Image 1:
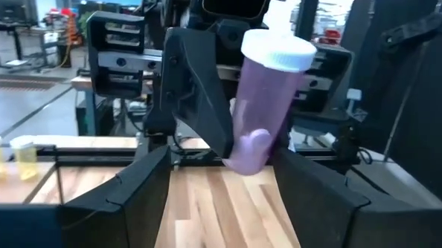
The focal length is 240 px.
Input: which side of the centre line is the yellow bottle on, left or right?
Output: left
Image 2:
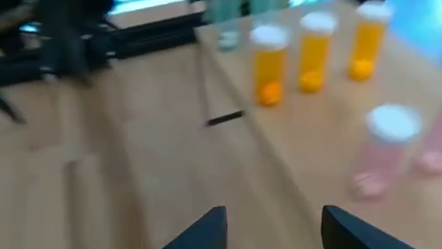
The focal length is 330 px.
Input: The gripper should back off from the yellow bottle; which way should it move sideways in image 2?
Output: left
